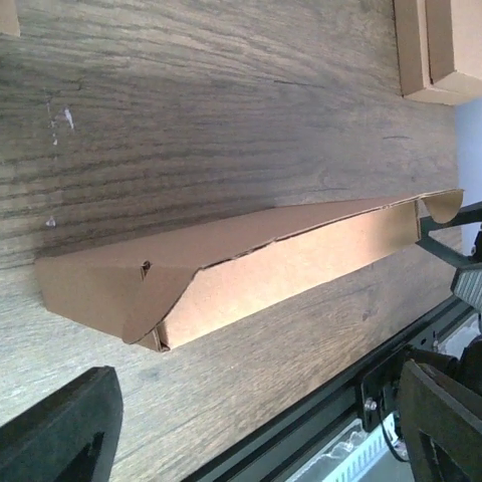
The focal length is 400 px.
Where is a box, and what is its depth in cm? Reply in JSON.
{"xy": [161, 290], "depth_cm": 11.5}
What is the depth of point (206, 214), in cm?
30.3
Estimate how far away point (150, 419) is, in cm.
27.2
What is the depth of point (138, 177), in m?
0.265
